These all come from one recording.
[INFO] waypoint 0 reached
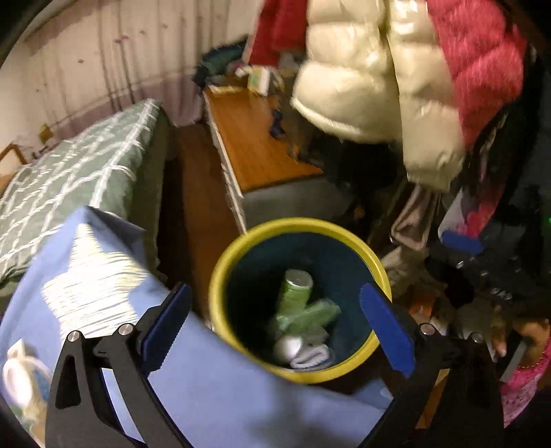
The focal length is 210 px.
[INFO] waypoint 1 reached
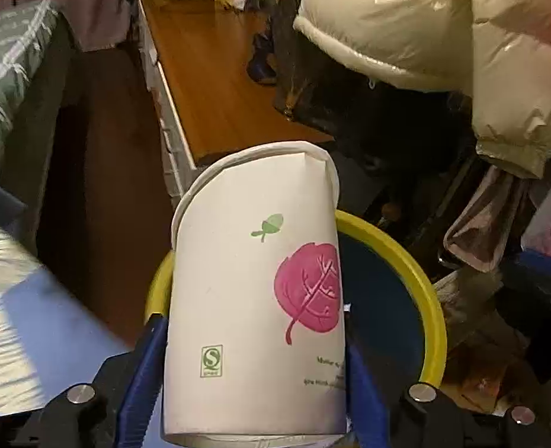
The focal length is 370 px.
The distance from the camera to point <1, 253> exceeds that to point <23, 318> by 2.8 cm.
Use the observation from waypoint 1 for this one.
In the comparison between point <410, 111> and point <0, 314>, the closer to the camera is point <0, 314>.
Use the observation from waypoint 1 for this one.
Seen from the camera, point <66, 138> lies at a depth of 159.8 cm.
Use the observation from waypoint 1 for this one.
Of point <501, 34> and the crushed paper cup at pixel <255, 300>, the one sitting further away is point <501, 34>.
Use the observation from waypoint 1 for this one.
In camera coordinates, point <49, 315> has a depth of 18.2 cm.
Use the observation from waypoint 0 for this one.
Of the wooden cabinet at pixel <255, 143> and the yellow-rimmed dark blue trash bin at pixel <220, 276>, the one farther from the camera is the wooden cabinet.
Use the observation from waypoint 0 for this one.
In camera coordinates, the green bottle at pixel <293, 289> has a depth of 36.8 cm.
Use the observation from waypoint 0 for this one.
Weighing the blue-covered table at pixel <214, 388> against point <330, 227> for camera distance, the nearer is the blue-covered table at pixel <214, 388>.
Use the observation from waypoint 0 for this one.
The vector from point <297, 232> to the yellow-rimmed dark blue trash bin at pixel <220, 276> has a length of 14.3 cm.
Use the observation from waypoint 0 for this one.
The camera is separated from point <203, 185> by 159.9 cm.
